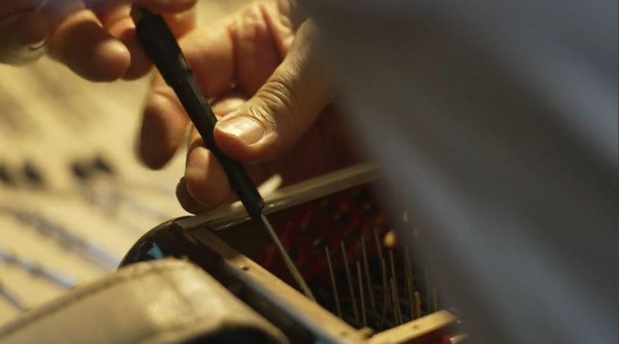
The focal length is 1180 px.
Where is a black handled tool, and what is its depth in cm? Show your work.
Location: (201, 115)
Edge pixels: (136, 6), (312, 299)
Apparent span = √((312 - 136)² + (299 - 6)²) = 342 px
Real span ≈ 13.8 cm
Distance from the camera = focal length × real span / apparent span = 1180 × 13.8 / 342 = 47.6 cm
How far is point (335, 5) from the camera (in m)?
0.355
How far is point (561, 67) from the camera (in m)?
0.333
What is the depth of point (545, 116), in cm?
33.5
